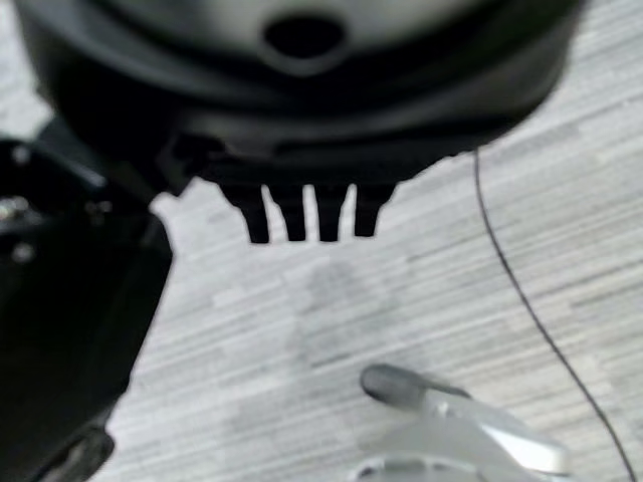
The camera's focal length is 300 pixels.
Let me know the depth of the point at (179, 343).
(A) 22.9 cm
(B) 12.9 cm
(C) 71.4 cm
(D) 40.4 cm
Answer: (C)
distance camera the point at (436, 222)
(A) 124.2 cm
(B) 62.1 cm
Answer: (B)
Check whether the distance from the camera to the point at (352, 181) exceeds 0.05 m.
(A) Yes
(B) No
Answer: (A)
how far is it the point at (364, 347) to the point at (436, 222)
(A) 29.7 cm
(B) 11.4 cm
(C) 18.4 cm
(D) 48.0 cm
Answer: (A)
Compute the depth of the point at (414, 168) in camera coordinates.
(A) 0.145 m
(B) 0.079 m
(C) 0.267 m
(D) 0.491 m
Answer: (B)
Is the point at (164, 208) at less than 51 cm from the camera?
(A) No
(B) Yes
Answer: (A)
